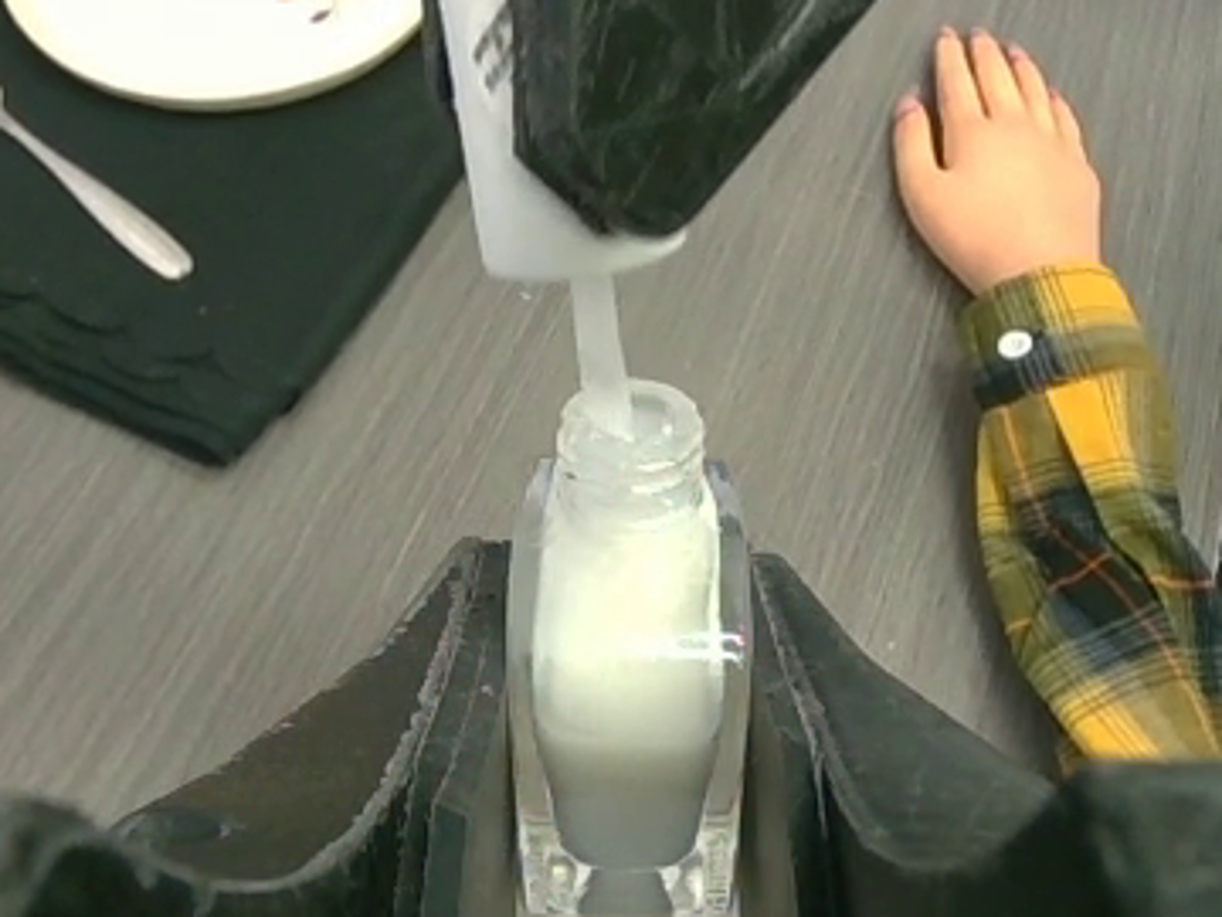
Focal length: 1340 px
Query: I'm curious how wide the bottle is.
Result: 0.8 inches.
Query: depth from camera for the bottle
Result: 4.5 inches.
